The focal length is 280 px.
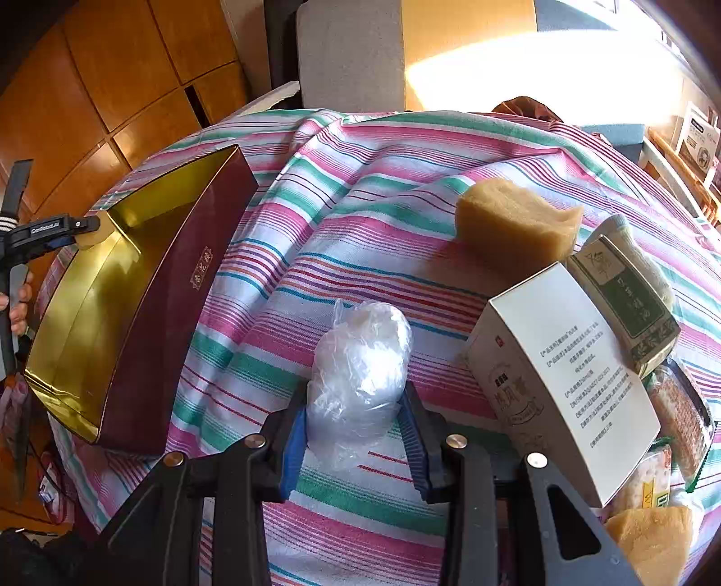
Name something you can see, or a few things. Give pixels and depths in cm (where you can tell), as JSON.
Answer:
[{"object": "tan block", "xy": [509, 226], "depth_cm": 12.7}, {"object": "tin", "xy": [153, 325], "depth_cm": 13.2}, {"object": "bag", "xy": [361, 361], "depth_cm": 10.0}, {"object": "white box", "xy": [568, 370], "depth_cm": 7.8}, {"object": "green box", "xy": [640, 307]}]

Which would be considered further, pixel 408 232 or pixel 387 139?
pixel 387 139

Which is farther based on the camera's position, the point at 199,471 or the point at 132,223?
the point at 132,223

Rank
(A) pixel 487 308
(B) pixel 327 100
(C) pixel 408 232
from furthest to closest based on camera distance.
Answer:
(B) pixel 327 100 > (C) pixel 408 232 > (A) pixel 487 308

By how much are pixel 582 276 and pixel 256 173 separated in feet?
1.062

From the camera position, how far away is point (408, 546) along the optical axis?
92mm

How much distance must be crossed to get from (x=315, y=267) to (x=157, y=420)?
14.3 centimetres

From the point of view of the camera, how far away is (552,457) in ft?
0.253

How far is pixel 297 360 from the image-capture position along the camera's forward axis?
0.149m

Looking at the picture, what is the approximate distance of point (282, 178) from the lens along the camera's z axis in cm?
22.3

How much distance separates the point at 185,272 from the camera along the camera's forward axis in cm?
16.1

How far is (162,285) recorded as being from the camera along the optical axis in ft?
0.455

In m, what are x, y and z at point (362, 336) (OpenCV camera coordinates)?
(0.003, 0.008, 0.104)

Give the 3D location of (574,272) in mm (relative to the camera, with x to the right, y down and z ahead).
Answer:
(112, -22, 107)

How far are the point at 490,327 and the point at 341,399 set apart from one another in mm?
66

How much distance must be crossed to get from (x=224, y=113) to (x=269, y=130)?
956 millimetres

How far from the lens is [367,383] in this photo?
0.097 m

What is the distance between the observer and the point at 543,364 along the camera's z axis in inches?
3.19
